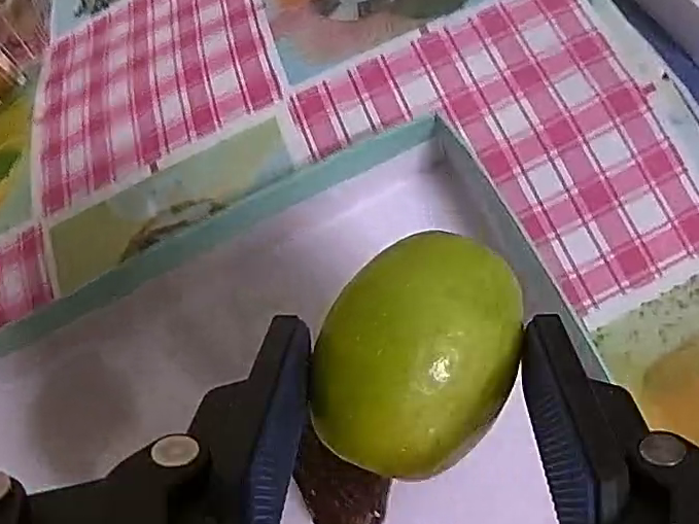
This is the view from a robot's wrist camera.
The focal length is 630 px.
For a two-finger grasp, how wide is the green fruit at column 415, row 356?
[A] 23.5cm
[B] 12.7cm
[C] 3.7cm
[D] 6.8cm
[C]

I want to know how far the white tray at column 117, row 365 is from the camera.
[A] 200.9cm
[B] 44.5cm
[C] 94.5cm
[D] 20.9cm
[D]

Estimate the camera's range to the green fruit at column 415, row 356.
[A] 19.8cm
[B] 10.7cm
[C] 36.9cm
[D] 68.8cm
[B]

